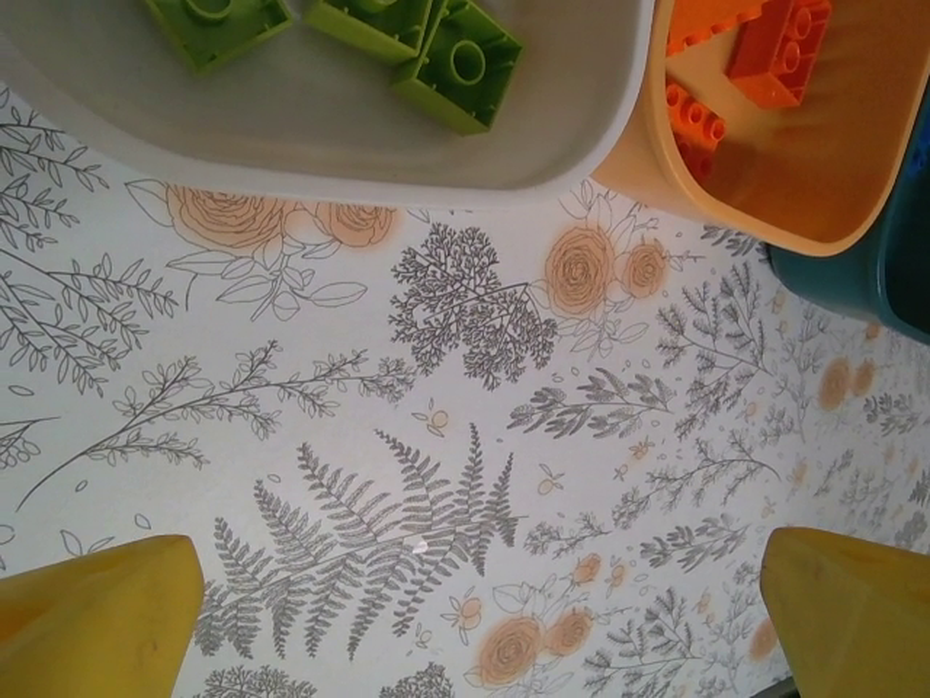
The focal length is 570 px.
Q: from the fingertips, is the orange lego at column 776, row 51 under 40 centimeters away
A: Yep.
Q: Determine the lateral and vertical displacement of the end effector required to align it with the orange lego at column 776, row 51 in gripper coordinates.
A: It's 13.5 centimeters right and 8.2 centimeters up in the gripper's frame.
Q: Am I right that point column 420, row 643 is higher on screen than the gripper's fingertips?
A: Nope.
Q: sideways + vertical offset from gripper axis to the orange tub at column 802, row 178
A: The sideways and vertical offset from the gripper's axis to the orange tub at column 802, row 178 is 15.9 centimeters right and 2.8 centimeters up.
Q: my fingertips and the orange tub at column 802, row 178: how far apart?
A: Looks like 26.8 centimeters.
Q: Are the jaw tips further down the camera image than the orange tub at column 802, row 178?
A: Yep.
